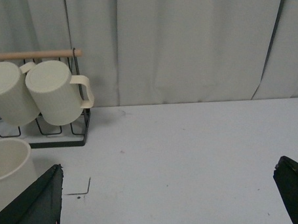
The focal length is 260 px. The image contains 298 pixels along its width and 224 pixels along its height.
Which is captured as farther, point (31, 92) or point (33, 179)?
point (31, 92)

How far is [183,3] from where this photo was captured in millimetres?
491

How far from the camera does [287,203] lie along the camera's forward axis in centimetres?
9.6

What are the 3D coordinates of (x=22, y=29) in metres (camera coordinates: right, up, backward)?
(-0.254, 0.165, -0.507)

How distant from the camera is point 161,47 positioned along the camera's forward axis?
1.782 ft

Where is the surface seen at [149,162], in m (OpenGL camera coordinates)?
(0.001, -0.091, -0.474)

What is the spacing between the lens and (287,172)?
9.5 cm

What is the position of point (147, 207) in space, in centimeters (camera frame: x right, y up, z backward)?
(-0.2, -14.3, -39.3)

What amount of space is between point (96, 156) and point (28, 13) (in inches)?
11.99

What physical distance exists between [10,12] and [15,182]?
0.334m

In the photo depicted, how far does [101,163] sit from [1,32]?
326 millimetres

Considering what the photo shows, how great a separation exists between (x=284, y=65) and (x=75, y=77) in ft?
1.514

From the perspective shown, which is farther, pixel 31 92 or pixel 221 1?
pixel 221 1

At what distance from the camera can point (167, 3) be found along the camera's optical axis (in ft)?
1.602

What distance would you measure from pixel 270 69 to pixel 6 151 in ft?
1.841

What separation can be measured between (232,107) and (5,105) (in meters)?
0.487

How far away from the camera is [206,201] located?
0.402 metres

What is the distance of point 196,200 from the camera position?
0.403m

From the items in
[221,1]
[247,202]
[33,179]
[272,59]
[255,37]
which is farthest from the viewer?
[272,59]

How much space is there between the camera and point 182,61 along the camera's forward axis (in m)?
0.570

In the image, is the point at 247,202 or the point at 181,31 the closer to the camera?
the point at 247,202

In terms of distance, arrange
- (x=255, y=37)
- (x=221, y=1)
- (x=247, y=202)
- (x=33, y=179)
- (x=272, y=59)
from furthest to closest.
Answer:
(x=272, y=59), (x=255, y=37), (x=221, y=1), (x=247, y=202), (x=33, y=179)

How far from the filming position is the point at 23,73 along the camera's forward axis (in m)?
0.425
